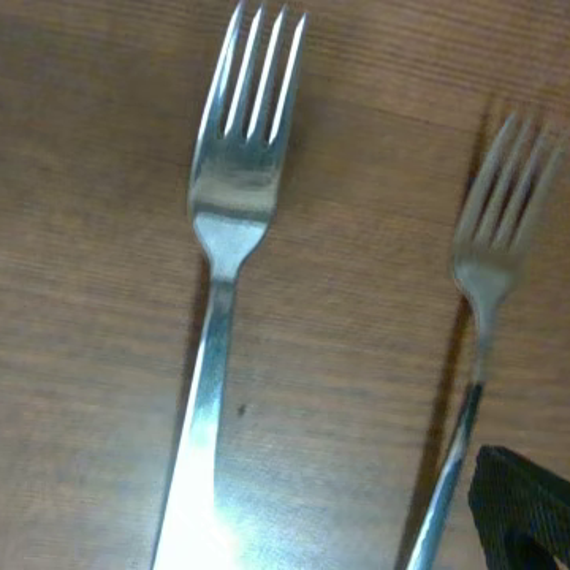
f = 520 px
Q: Gripper needs to face the fork @ (491, 239). What's the shift across and up/down?
A: Right 86 mm, up 15 mm.
Q: Say the depth of the fork @ (491, 239).
A: About 164 mm.
